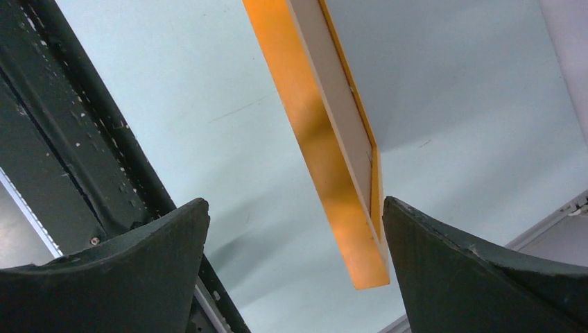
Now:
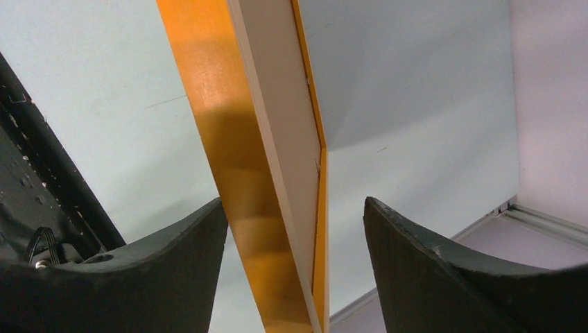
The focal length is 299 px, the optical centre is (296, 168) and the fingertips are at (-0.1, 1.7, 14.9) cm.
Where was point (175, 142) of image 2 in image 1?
[235, 150]
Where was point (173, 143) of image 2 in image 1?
[232, 151]
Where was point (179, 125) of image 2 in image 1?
[236, 135]
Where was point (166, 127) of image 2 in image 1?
[226, 137]
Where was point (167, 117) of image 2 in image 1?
[226, 129]
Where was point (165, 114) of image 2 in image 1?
[224, 126]
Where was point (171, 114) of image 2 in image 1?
[229, 126]
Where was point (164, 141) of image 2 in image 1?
[225, 149]
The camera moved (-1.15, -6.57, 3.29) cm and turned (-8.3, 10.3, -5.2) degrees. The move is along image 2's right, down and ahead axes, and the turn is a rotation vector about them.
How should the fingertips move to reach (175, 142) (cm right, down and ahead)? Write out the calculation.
Same point in image 1: (235, 150)
Lens distortion: small
With the camera's turn undone = (235, 150) rotated by (8.3, -10.3, 5.2) degrees = (178, 95)
Shift in y = 95 − 142 = -47 px
Pixels from centre = 95 − 168 = -73 px
Depth = (focal length × move down − pixels from centre × move ahead) ÷ shift = (299 × (-6.57) − (-73) × 3.29) ÷ (-47) = (-1964.43 − (-240.17)) ÷ (-47) = -1724.26 ÷ (-47) = 36.7 cm
Right of the camera = (x − centre x) × depth ÷ focal length = (175 − 296) × 36.7 ÷ 299 = -14.9 cm
Down from the camera = (y − centre y) × depth ÷ focal length = (142 − 168) × 36.7 ÷ 299 = -3.2 cm
Offset = (right, down, depth) − fingertips = (-14.9, -3.2, 36.7) − (-0.1, 1.7, 14.9) = (-14.8, -4.9, 21.8) cm
Is that point where the fingertips would close? no
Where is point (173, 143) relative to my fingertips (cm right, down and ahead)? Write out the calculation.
Same point in image 1: (232, 151)
Lens distortion: small
With the camera's turn undone = (232, 151) rotated by (8.3, -10.3, 5.2) degrees = (175, 96)
Shift in y = 96 − 143 = -47 px
Pixels from centre = 96 − 168 = -72 px
Depth = (focal length × move down − pixels from centre × move ahead) ÷ shift = (299 × (-6.57) − (-72) × 3.29) ÷ (-47) = (-1964.43 − (-236.88)) ÷ (-47) = -1727.55 ÷ (-47) = 36.8 cm
Right of the camera ≈ -15.3 cm
Down from the camera ≈ -3.0 cm
Offset = (right, down, depth) − fingertips = (-15.3, -3.0, 36.8) − (-0.1, 1.7, 14.9) = (-15.2, -4.7, 21.9) cm
Is that point where the fingertips would close? no
